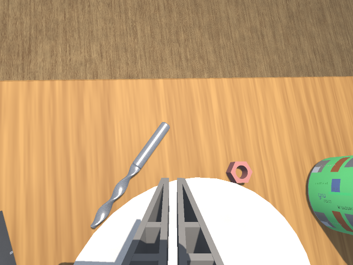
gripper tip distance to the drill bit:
10.0 centimeters
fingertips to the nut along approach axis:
10.2 centimeters
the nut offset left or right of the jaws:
right: 6.7 centimeters
